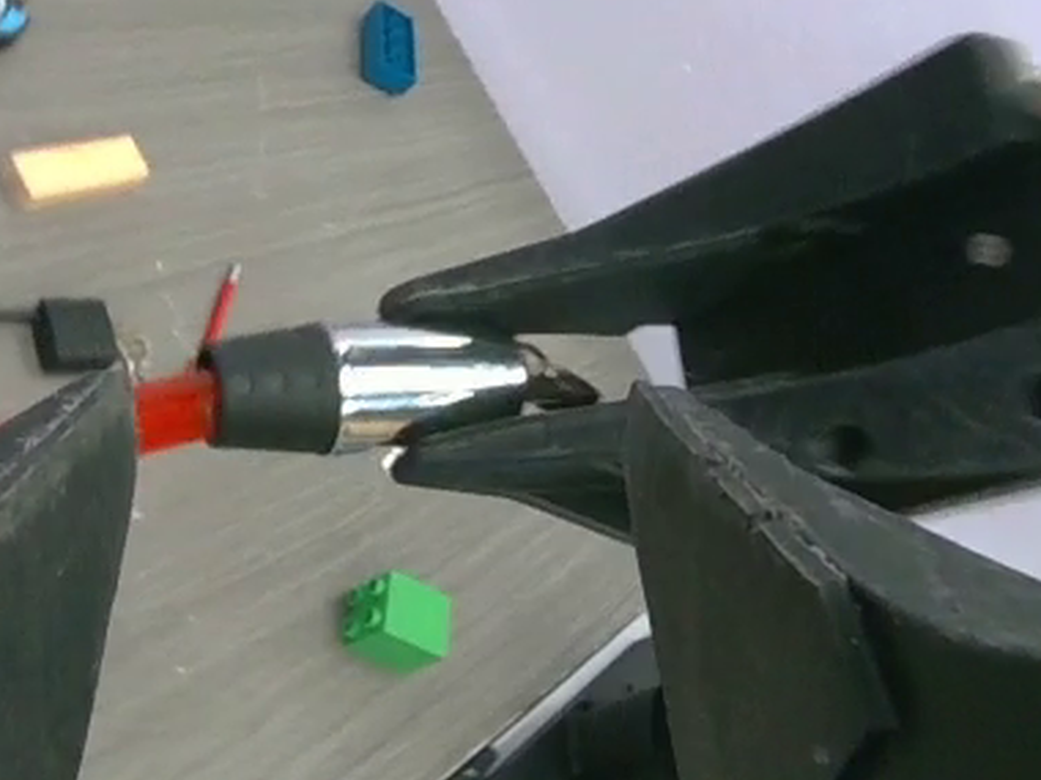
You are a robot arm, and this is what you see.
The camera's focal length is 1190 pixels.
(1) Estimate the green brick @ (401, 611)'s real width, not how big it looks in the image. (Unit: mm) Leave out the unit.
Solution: 51
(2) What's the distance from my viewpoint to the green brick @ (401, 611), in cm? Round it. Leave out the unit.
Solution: 56
